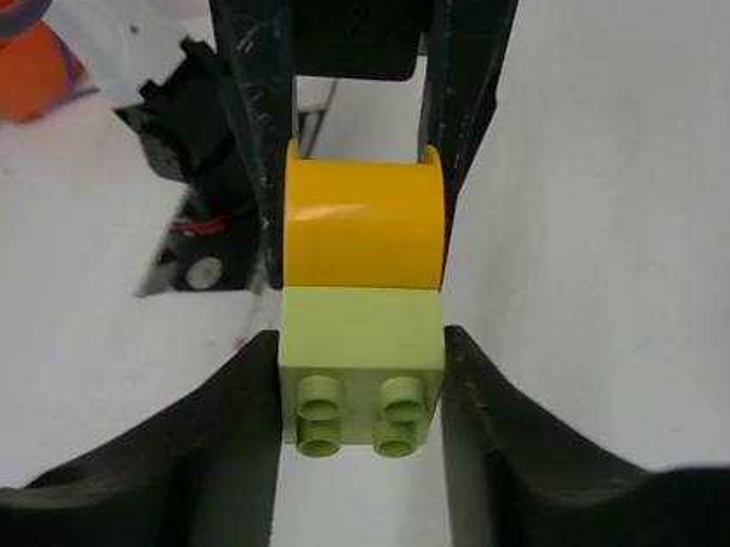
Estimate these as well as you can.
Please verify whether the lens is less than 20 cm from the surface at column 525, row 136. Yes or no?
No.
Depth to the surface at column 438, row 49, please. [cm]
Around 16.4 cm.
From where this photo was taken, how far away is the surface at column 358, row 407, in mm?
Around 138 mm.
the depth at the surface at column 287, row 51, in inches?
Around 6.5 in.
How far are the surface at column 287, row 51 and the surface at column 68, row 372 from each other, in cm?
Around 47.9 cm.
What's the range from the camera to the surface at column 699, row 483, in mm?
Around 33 mm.
